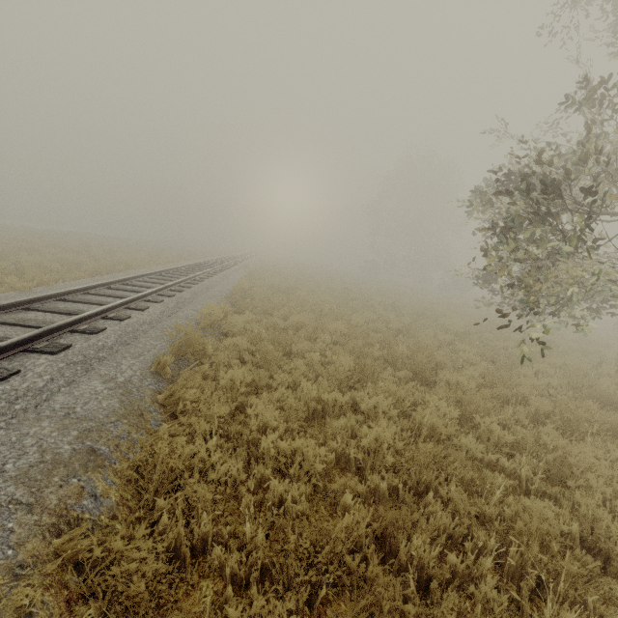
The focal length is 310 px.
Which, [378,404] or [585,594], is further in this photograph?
[378,404]

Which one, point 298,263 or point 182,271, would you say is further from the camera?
point 298,263

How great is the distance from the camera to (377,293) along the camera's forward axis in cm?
2348

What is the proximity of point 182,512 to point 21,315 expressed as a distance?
5.88 meters

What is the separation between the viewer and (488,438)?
17.3ft

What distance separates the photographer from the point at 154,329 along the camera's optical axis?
7.11 meters

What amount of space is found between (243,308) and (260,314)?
122cm

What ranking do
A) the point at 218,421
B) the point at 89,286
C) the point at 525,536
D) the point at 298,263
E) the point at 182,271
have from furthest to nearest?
1. the point at 298,263
2. the point at 182,271
3. the point at 89,286
4. the point at 218,421
5. the point at 525,536

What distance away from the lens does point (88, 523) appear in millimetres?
2432

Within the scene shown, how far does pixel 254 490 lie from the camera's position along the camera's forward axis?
362 centimetres

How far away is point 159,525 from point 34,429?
1.86m

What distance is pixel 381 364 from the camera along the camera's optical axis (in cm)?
760

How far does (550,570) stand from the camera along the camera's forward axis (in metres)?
2.81

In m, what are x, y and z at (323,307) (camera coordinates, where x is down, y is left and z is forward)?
(-0.06, -0.65, 13.38)

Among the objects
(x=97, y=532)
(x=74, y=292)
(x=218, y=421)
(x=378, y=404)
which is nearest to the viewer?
(x=97, y=532)

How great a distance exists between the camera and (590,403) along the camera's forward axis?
22.5ft

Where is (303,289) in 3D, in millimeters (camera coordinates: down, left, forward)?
(-1195, 321, 18656)

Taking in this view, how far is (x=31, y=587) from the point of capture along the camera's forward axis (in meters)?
2.12

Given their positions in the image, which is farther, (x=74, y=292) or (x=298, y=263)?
(x=298, y=263)

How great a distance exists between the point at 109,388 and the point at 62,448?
1.28 meters

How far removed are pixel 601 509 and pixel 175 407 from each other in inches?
211

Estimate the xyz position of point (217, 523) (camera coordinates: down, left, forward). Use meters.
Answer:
(2.08, 0.88, 2.99)
